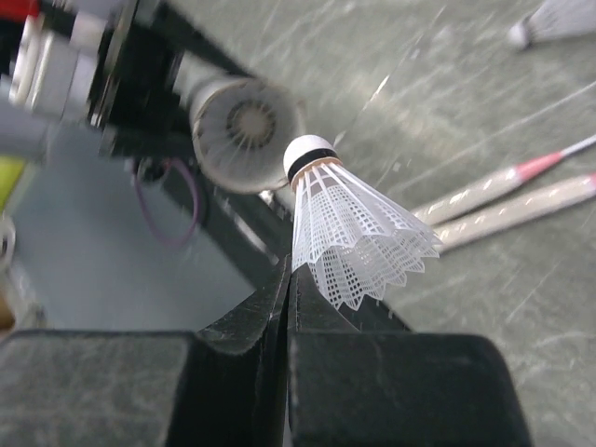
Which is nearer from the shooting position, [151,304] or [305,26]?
[305,26]

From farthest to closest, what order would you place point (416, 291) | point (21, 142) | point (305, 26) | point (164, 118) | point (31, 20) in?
point (21, 142) → point (305, 26) → point (416, 291) → point (164, 118) → point (31, 20)

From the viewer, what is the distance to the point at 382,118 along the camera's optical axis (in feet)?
1.512

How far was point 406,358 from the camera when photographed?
3.2 cm

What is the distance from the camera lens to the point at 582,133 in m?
0.371

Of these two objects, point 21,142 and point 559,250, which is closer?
point 559,250

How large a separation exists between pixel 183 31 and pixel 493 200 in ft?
1.124

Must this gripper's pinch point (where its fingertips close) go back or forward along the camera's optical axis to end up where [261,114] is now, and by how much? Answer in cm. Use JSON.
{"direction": "forward", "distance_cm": 6.8}

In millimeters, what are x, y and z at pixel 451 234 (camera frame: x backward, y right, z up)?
(-397, 159, -13)

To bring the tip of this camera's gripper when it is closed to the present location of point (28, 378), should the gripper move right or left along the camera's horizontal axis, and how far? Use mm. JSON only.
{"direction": "left", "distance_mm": 19}

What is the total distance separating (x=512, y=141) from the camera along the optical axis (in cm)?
39.8

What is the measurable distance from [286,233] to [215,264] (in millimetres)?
129

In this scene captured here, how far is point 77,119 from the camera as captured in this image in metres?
0.198

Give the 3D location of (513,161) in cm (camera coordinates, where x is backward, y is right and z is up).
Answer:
(-39.6, 22.8, 6.6)

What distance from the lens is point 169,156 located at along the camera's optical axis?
286mm

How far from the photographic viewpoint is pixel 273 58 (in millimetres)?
536

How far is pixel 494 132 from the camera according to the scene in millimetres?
406

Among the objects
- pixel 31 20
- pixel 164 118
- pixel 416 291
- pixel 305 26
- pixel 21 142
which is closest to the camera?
pixel 31 20

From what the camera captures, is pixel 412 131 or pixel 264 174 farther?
pixel 412 131

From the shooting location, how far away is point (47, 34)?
7.02 inches

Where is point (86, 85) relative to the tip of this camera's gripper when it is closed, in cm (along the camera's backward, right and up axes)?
(-4.5, -11.2, 9.2)

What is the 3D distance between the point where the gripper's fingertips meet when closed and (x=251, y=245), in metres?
0.385

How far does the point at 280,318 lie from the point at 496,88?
1.401ft

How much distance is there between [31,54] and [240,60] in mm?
418

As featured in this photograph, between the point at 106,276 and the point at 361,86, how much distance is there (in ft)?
1.780

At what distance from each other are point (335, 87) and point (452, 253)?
263mm

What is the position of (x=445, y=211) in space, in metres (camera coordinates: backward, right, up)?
(-0.402, 0.155, 0.011)
